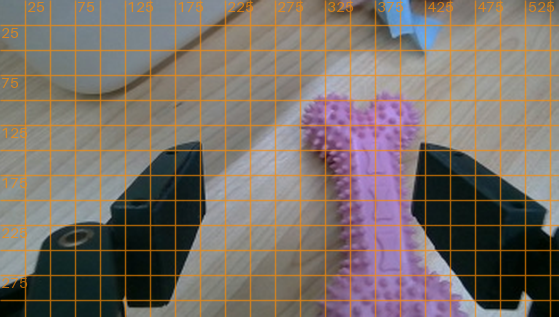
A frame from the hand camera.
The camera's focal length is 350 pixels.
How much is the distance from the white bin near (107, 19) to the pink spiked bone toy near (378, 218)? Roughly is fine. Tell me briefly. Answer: ~14 centimeters
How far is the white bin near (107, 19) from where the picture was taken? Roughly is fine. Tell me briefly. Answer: Roughly 15 centimeters from the viewpoint.
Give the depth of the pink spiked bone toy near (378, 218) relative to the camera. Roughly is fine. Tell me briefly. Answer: About 15 centimeters.
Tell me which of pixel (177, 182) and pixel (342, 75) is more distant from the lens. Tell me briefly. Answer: Probably pixel (342, 75).
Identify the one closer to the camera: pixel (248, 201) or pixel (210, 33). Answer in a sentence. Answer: The nearer one is pixel (248, 201).
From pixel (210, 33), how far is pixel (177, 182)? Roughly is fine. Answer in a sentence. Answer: It comes to 16 centimeters.
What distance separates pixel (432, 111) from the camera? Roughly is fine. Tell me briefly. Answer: Maybe 20 centimeters.
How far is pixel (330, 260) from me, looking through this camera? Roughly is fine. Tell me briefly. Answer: 17 centimeters.
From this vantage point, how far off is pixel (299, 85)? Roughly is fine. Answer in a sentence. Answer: Pixel (299, 85) sits about 20 centimeters away.
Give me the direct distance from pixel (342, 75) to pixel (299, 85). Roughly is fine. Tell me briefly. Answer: 3 centimeters
